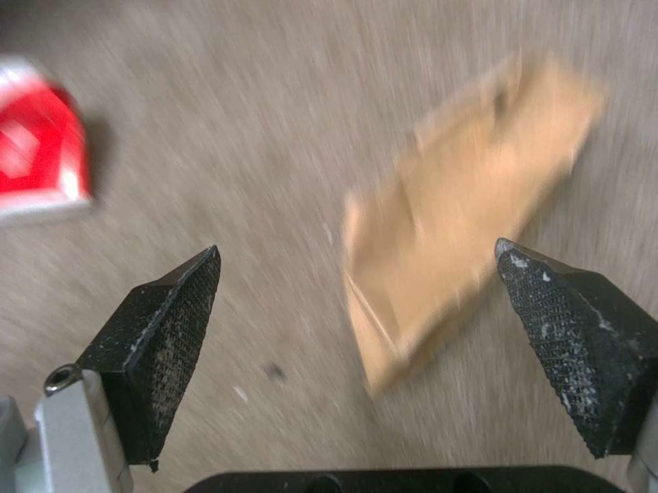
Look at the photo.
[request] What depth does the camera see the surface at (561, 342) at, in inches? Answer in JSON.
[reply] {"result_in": 3.6}
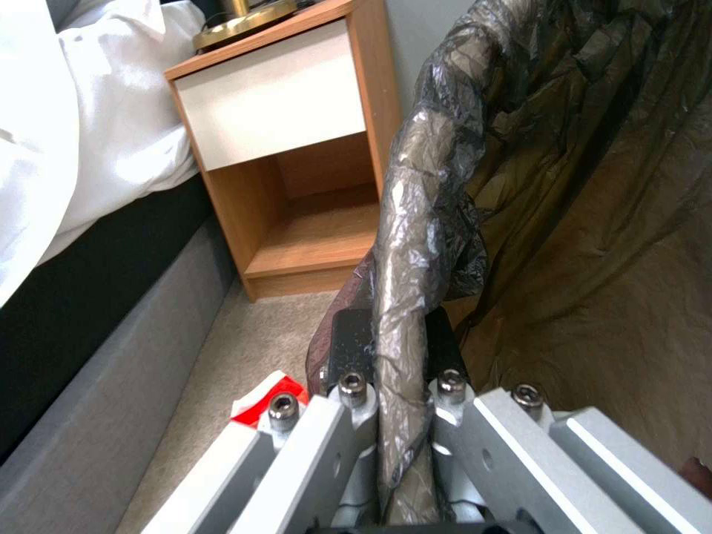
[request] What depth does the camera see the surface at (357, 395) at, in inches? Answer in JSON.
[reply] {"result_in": 3.9}
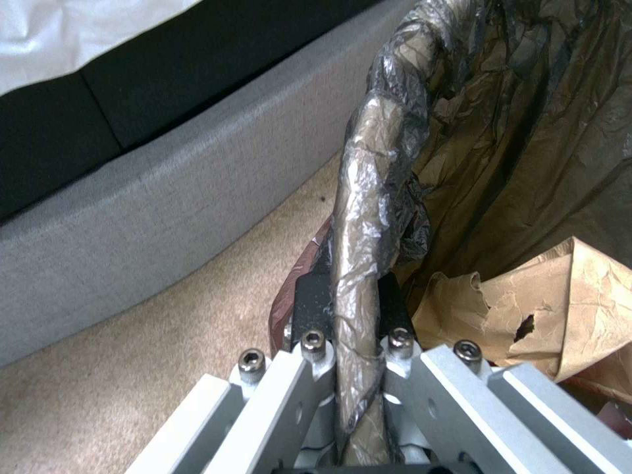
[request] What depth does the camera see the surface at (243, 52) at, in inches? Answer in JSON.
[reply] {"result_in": 15.9}
